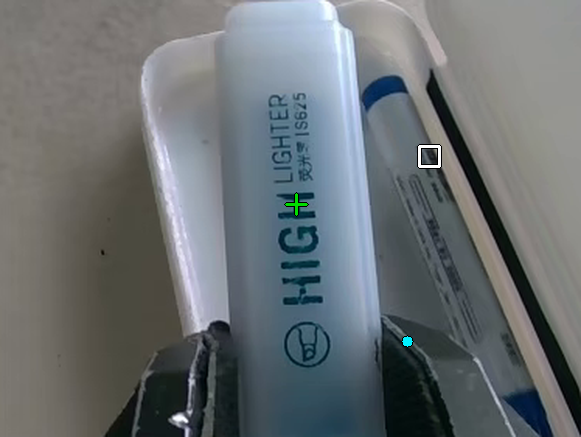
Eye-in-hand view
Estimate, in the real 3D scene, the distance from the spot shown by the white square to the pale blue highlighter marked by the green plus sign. 9.4 cm.
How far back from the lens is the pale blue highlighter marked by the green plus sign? 9.5 cm.
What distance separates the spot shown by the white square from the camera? 17.9 cm.
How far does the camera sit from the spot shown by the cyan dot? 8.8 cm.
